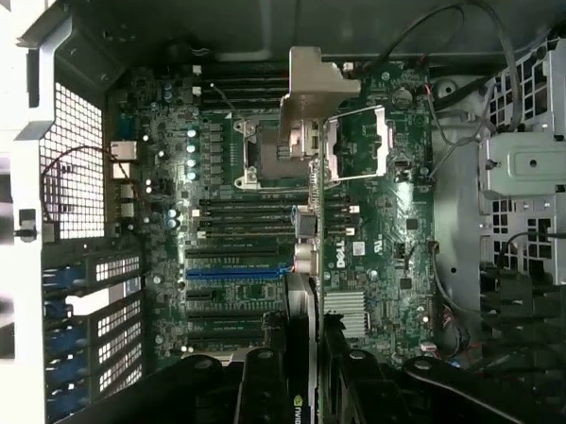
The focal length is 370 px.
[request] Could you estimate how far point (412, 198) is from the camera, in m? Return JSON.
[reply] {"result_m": 0.367}
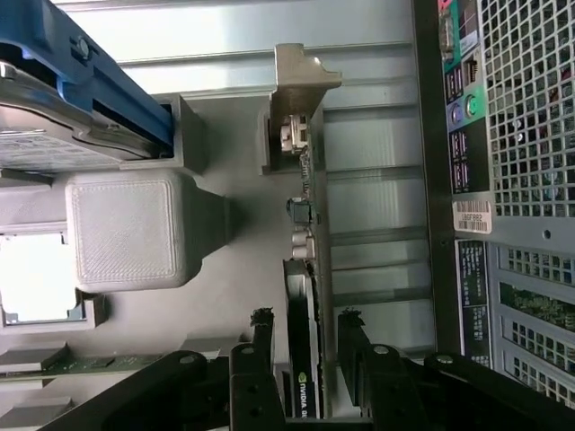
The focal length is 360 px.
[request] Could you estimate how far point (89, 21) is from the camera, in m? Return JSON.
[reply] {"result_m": 0.224}
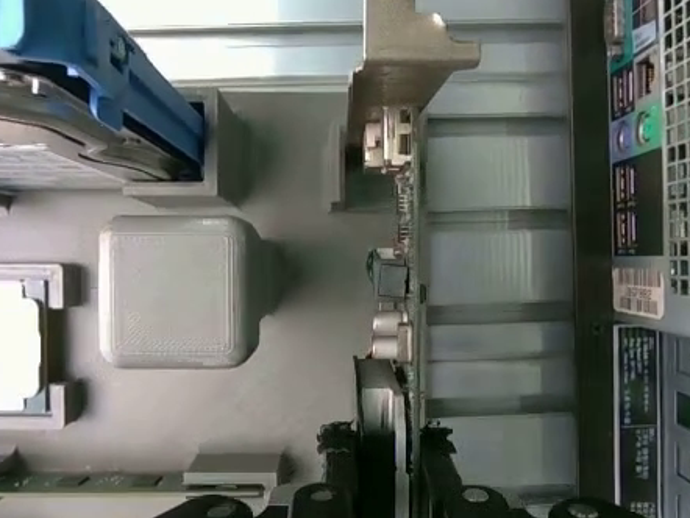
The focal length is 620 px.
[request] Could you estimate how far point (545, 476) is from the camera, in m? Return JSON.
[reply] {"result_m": 0.261}
